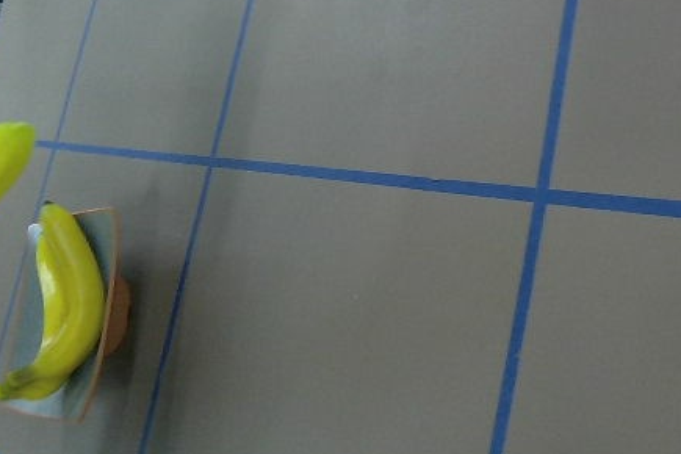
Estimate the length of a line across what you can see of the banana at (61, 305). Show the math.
Physical size ≈ 17.0 cm
Opposite edges: (35, 397), (82, 232)
Size in the image = √((82 - 35)² + (397 - 232)²) = 172 px
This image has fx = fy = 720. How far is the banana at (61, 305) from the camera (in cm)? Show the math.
Depth = focal length × physical size / size in the image = 720 × 17.0 / 172 = 71.2 cm
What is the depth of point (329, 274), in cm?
60.1
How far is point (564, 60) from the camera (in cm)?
49.8
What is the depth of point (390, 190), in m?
0.578
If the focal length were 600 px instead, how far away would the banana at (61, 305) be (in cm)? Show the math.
Depth = focal length × physical size / size in the image = 600 × 17.0 / 172 = 59.3 cm
